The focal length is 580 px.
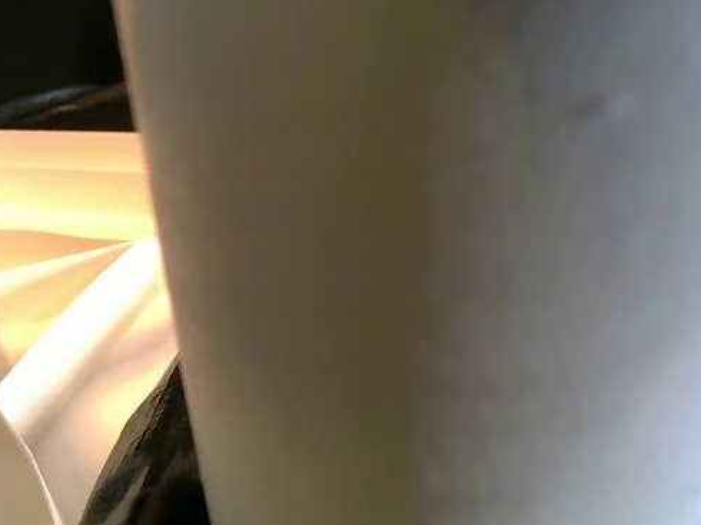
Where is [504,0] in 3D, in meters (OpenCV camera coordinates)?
(0.011, -0.019, 0.042)

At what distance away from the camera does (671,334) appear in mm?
53

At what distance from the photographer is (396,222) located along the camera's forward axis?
4.9 centimetres

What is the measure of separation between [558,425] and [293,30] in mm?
42

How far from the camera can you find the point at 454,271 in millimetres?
49

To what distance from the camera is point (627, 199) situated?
0.048m

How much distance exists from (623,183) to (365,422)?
1.22 inches

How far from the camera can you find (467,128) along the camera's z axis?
45 millimetres

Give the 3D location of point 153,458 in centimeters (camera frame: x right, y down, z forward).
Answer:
(-2.2, 2.2, 6.4)

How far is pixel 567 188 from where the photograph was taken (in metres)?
0.047

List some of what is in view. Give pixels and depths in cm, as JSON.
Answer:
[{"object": "leg", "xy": [451, 263], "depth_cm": 4.9}]

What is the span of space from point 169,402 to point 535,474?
4.2 cm

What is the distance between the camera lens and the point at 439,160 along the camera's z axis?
47mm

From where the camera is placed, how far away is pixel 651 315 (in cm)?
5.2

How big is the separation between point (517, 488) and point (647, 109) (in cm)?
3.6
